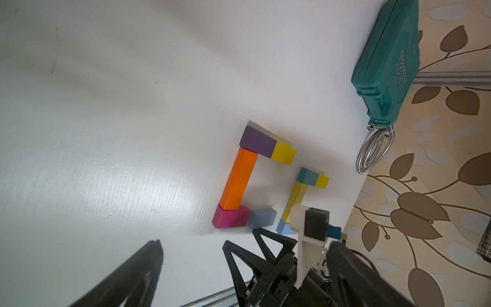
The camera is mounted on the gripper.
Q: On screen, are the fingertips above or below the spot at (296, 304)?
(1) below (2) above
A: 2
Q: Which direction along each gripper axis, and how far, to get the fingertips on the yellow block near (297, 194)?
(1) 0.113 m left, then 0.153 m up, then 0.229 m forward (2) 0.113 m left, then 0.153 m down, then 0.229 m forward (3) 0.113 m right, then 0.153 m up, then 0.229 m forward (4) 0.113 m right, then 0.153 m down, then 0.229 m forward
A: 4
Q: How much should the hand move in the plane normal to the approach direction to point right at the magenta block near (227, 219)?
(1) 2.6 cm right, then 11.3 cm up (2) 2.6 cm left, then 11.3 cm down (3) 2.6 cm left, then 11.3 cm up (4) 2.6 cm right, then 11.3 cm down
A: 2
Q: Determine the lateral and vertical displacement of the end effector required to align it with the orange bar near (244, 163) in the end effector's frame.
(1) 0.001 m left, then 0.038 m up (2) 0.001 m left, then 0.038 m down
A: 2
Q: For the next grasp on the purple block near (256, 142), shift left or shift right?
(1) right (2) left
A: 1
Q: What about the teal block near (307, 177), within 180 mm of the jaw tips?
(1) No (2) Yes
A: 1
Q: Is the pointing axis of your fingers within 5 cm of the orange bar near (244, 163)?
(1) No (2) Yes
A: 2
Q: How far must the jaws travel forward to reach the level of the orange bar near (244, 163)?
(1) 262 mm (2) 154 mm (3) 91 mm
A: 2
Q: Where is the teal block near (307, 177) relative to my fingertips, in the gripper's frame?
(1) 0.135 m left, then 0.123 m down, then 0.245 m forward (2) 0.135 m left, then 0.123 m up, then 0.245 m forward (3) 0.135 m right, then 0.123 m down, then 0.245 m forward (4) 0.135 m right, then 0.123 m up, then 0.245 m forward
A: 3
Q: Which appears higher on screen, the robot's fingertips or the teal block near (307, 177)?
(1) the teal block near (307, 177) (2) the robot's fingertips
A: 1
